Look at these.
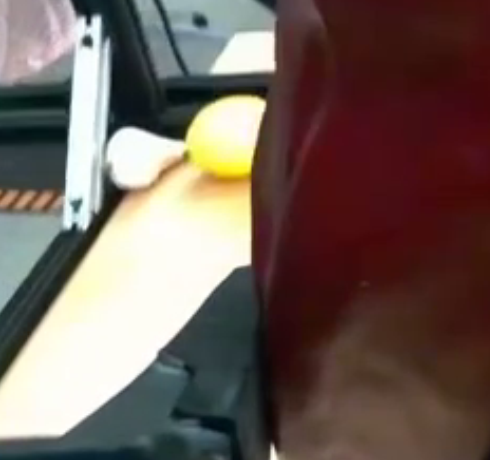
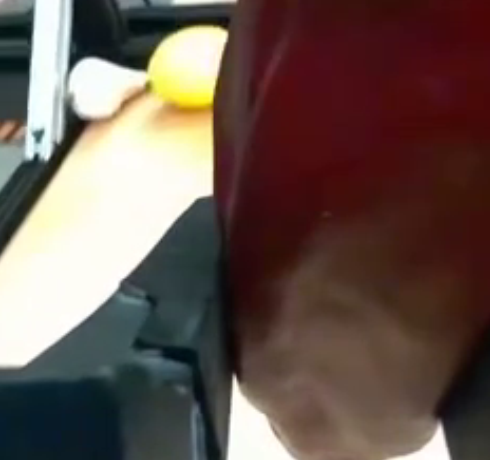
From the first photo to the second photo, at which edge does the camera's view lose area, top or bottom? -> top
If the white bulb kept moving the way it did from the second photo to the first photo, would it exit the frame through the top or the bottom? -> the bottom
